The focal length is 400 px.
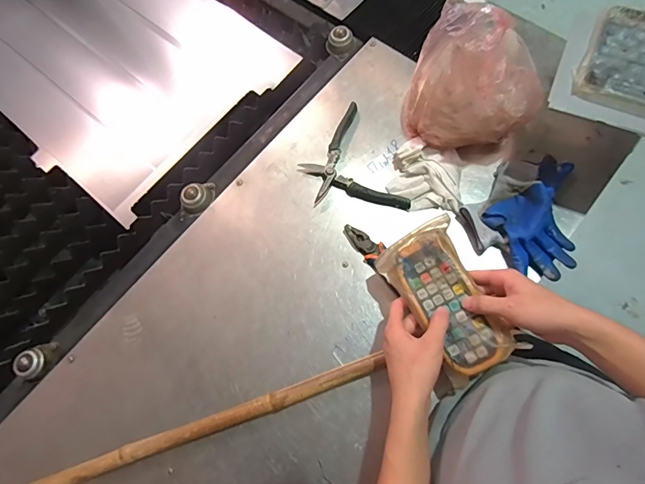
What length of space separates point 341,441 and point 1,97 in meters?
0.893

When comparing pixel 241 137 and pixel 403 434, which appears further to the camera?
pixel 241 137

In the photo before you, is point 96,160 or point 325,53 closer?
point 96,160

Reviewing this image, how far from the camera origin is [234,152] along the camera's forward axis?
785 mm

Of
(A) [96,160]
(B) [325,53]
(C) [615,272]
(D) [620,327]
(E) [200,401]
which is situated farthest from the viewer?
(C) [615,272]

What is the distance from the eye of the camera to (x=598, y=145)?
66.4 cm

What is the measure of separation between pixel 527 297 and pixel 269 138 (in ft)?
1.697

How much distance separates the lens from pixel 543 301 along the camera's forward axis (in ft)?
1.528

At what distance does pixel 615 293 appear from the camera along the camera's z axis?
1.364m

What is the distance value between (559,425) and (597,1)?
197.8cm

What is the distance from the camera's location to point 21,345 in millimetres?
694

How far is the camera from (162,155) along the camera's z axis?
75.1cm

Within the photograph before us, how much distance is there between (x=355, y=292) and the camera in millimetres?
642

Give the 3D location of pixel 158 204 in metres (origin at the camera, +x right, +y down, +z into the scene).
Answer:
(-0.295, -0.069, 0.741)

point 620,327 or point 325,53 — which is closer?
point 620,327

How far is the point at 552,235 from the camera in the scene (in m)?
0.614

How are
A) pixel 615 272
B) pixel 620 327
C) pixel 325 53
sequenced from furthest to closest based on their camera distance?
pixel 615 272, pixel 325 53, pixel 620 327

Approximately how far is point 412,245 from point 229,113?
44.6 cm

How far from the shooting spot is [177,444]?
588mm

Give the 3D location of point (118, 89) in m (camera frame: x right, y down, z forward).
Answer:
(-0.391, -0.294, 0.792)

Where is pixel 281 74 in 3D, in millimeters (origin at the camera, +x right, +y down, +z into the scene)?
(-78, -322, 775)

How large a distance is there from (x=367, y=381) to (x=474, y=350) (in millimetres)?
173

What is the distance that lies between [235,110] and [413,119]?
33.6cm
